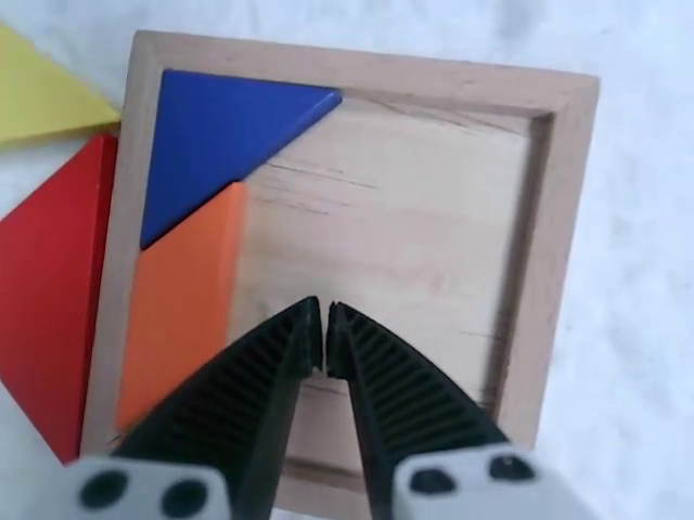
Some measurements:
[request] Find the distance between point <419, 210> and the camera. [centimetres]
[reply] 13.5
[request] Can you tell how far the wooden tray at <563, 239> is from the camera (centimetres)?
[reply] 12.9
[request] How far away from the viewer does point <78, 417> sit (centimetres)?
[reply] 14.2
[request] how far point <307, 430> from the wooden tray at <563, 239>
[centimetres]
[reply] 8.7
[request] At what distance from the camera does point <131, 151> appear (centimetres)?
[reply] 13.9
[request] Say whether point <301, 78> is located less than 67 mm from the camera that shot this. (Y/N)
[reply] N
